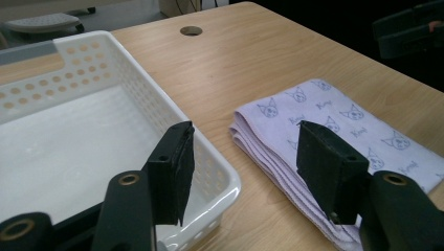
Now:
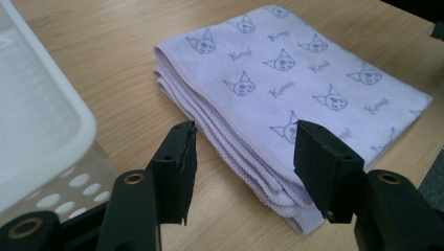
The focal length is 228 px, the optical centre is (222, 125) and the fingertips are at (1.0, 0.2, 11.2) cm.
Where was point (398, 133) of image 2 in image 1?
[427, 191]
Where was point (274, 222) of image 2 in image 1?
out of view
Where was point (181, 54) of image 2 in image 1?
[255, 118]
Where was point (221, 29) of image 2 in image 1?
[281, 98]
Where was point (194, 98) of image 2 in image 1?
[266, 153]
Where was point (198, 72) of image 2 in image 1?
[268, 132]
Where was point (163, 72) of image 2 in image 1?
[240, 130]
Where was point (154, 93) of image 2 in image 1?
[229, 144]
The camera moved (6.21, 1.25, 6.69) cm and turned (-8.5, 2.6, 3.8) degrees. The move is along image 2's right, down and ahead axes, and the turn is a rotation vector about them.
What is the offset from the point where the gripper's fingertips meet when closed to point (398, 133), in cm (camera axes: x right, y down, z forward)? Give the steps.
Same point in image 1: (427, 191)
Lens distortion: small
Without the rotation = (427, 191) rotated by (8.5, -2.6, -3.8) degrees = (407, 141)
Disparity in x = 407 - 398 = 9 px, too small to triangulate
Estimated depth ~ 18.1 cm
Right of the camera ~ 14.2 cm
Down from the camera ~ 0.6 cm
Offset = (right, down, depth) - fingertips = (14.2, 0.6, 18.1) - (1.0, 0.2, 11.2) = (13.2, 0.4, 6.9) cm
Between the fingers? no
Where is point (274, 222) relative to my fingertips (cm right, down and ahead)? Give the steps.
Same point in image 1: out of view, so can't triangulate
Estimated depth ~ 15.8 cm
Right of the camera = (x - centre x) * depth / focal length = (274 - 222) * 15.8 / 228 = 3.6 cm
Down from the camera = (y - centre y) * depth / focal length = (222 - 125) * 15.8 / 228 = 6.7 cm
Offset = (right, down, depth) - fingertips = (3.6, 6.7, 15.8) - (1.0, 0.2, 11.2) = (2.6, 6.5, 4.6) cm
Between the fingers? no
